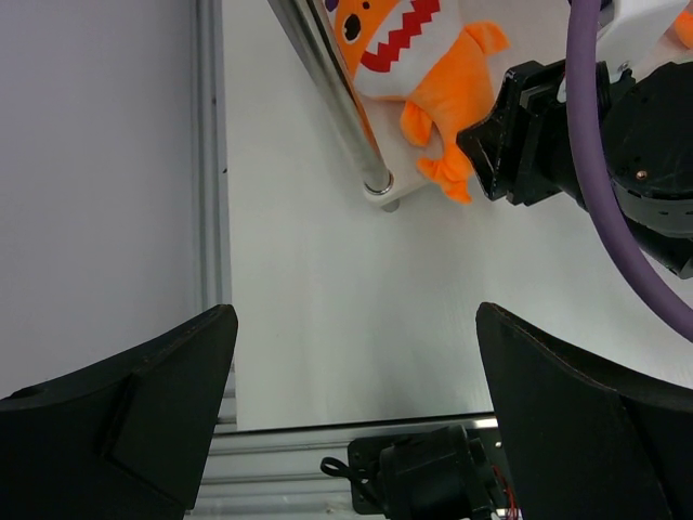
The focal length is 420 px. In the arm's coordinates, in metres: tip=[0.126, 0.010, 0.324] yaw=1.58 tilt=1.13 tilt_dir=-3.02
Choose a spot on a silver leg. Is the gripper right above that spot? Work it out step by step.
Silver leg: pixel (304, 21)
Spot straight below the gripper: (427, 350)
Gap right in the picture ≈ -0.028 m
Gap up in the picture ≈ 0.143 m
Picture right, in the arm's axes = (cos(yaw), sin(yaw)) = (cos(1.58), sin(1.58)) = (-0.009, 1.000)
Picture up, in the arm's axes = (-sin(yaw), cos(yaw)) = (-1.000, -0.009)
Move = gap right · picture right + gap up · picture up = -0.028 · (-0.009, 1.000) + 0.143 · (-1.000, -0.009) = (-0.143, -0.029) m
New position = tip + move = (0.126, 0.010) + (-0.143, -0.029) = (-0.017, -0.019) m
Length of the move = √((-0.143)² + (-0.029)²) = 0.146 m
Lined up (within 0.02 m)? 0.146 ≥ 0.02, so no
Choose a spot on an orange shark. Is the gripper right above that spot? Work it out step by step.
Orange shark: pixel (409, 53)
Spot straight below the gripper: (427, 350)
Gap right in the picture ≈ 0.007 m (as if seen from straight overhead; perspective puts the point's pixel left of the landing spot)
Gap up in the picture ≈ 0.241 m
Picture right, in the arm's axes = (cos(yaw), sin(yaw)) = (cos(1.58), sin(1.58)) = (-0.009, 1.000)
Picture up, in the arm's axes = (-sin(yaw), cos(yaw)) = (-1.000, -0.009)
Move = gap right · picture right + gap up · picture up = 0.007 · (-0.009, 1.000) + 0.241 · (-1.000, -0.009) = (-0.241, 0.005) m
New position = tip + move = (0.126, 0.010) + (-0.241, 0.005) = (-0.115, 0.015) m
Length of the move = √((-0.241)² + 0.005²) = 0.241 m
Lined up (within 0.02 m)? 0.241 ≥ 0.02, so no
